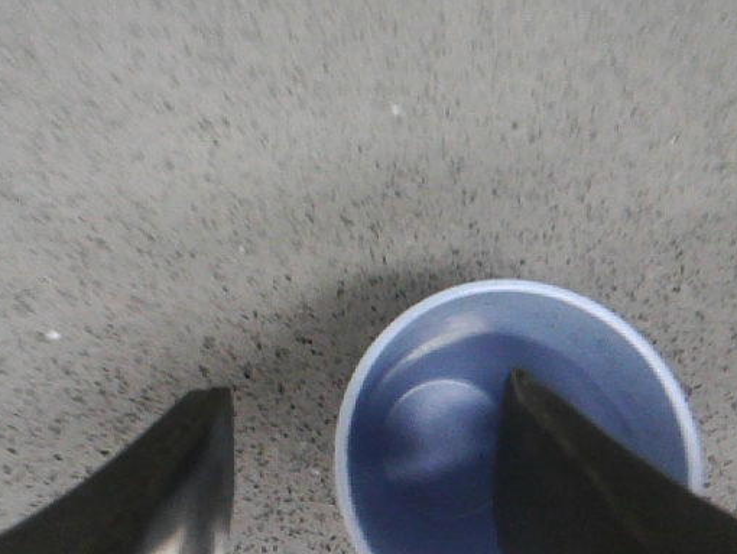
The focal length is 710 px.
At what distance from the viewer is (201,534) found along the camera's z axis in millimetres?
96

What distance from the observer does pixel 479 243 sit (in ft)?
0.904

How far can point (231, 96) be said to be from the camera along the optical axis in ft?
0.940

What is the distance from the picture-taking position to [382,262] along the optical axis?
0.894 feet

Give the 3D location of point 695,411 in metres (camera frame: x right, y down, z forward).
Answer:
(0.119, 0.049, 0.261)

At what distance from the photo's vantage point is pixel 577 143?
28.7 centimetres

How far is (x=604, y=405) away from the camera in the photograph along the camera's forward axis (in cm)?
18.5

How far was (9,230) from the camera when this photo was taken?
0.270m

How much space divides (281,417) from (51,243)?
0.110 m

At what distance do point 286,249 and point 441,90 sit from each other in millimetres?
92

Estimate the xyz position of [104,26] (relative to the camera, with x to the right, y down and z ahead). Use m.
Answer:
(-0.109, -0.103, 0.292)

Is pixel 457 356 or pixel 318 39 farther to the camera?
pixel 318 39

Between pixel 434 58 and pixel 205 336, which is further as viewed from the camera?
pixel 434 58

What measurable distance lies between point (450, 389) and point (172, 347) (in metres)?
0.103

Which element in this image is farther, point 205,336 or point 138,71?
point 138,71

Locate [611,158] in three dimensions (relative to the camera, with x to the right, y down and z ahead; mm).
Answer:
(98, -48, 286)

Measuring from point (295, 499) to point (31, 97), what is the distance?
18.8 centimetres

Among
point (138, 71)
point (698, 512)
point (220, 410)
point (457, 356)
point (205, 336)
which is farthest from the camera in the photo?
point (138, 71)

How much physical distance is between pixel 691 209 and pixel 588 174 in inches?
1.64

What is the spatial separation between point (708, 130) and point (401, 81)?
126 mm

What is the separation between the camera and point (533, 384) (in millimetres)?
114

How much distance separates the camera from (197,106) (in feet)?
0.935

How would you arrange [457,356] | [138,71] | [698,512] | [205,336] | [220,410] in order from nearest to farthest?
1. [698,512]
2. [220,410]
3. [457,356]
4. [205,336]
5. [138,71]
